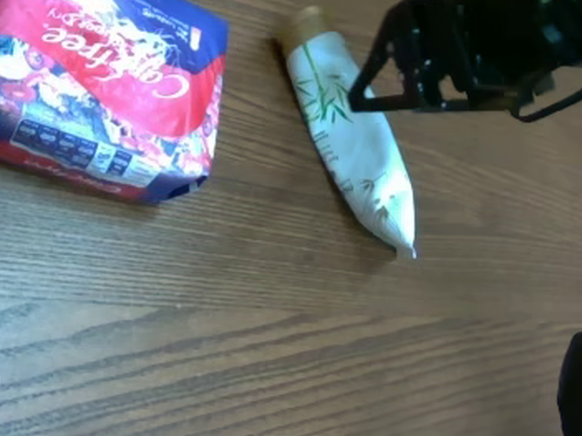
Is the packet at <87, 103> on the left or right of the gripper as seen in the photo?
left
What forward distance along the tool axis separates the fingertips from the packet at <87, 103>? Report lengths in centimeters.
19.1 centimetres
